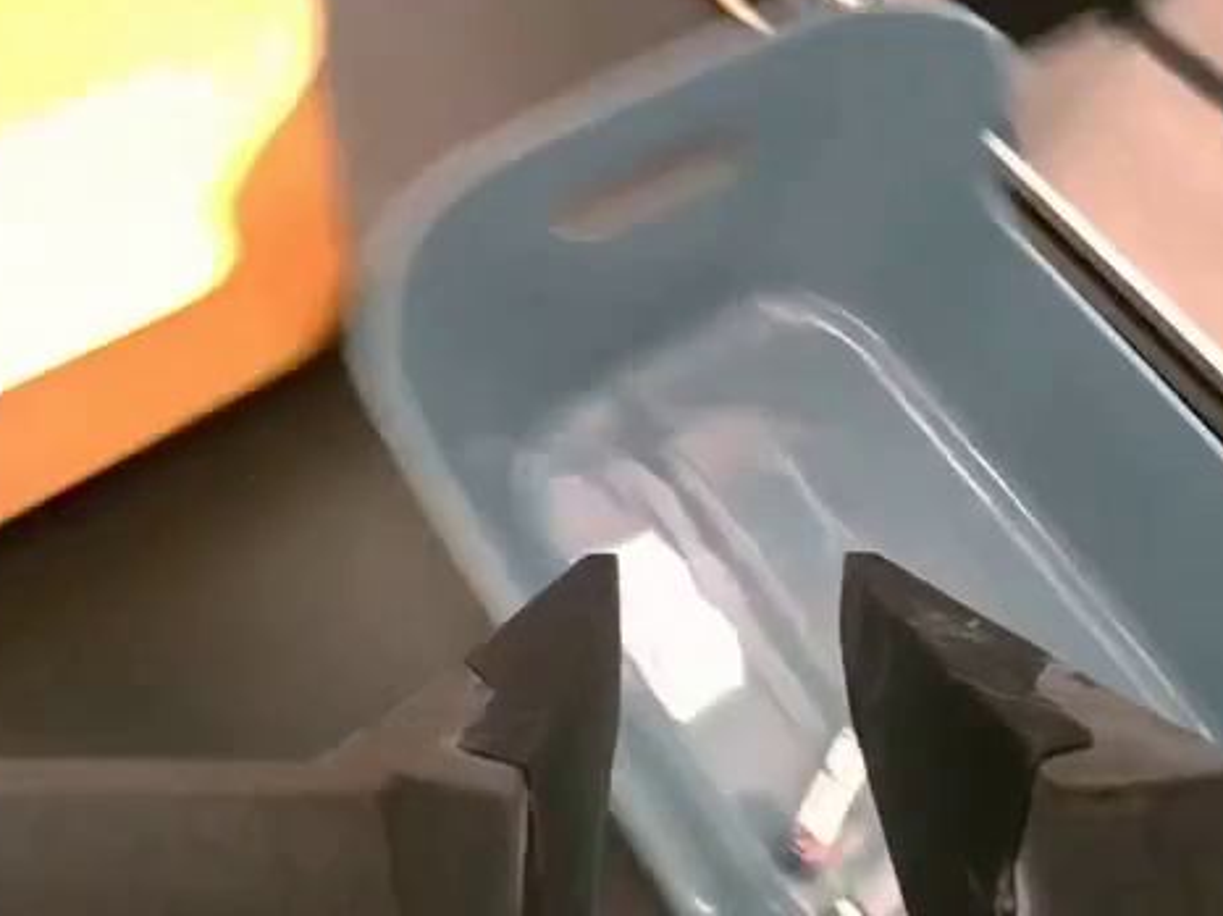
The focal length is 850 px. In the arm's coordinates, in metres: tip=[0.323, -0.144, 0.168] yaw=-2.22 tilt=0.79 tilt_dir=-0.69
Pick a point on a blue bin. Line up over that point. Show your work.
Blue bin: pixel (733, 360)
Spot straight below the gripper: (650, 735)
Gap right in the image ~ 0.032 m
Gap up in the image ~ 0.132 m
Image right, in the arm's axes = (cos(yaw), sin(yaw)) = (cos(-2.22), sin(-2.22)) = (-0.605, -0.797)
Image up, in the arm's axes = (-sin(yaw), cos(yaw)) = (0.797, -0.605)
Move = gap right * image right + gap up * image up = 0.032 * (-0.605, -0.797) + 0.132 * (0.797, -0.605) = (0.086, -0.105) m
Goal = tip + move = (0.323, -0.144) + (0.086, -0.105) = (0.409, -0.249) m
Distance to move = sqrt(0.086**2 + (-0.105)**2) = 0.136 m
Already lined up (within 0.02 m)? 0.136 >= 0.02, so no
